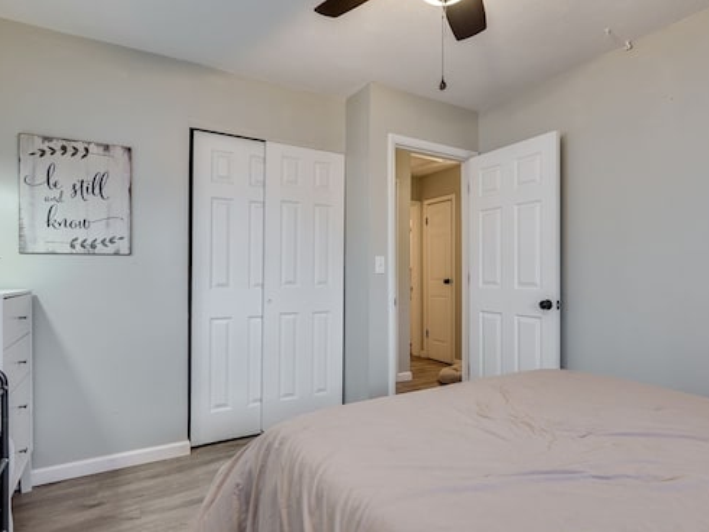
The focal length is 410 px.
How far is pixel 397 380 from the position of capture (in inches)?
171

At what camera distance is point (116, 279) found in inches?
96.4

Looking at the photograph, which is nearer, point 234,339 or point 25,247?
point 25,247

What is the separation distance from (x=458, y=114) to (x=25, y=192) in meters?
2.91

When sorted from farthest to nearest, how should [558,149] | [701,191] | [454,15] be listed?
[558,149], [701,191], [454,15]

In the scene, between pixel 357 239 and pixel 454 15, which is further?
pixel 357 239

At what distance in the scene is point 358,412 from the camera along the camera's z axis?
129cm

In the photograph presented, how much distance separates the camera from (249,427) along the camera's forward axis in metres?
2.85

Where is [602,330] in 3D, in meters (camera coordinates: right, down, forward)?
(1.55, 0.40, 2.55)

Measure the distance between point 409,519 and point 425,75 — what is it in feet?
8.96

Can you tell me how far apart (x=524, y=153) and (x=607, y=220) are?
0.70m

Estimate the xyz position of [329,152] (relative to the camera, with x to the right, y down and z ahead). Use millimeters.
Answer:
(-184, -862, 3182)

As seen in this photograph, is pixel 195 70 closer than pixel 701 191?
No

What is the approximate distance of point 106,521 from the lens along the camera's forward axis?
1895 mm

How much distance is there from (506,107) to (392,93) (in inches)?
36.4

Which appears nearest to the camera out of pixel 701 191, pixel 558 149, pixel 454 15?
pixel 454 15

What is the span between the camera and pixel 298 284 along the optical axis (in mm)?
3025

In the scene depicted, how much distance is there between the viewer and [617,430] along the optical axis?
115 centimetres

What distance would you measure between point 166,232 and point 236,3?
1.33 metres

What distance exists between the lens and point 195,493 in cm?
215

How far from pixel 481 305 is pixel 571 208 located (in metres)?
0.92

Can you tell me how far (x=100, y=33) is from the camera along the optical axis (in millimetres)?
2372

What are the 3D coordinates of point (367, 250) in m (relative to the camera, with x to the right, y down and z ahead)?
(0.10, -0.11, 2.97)
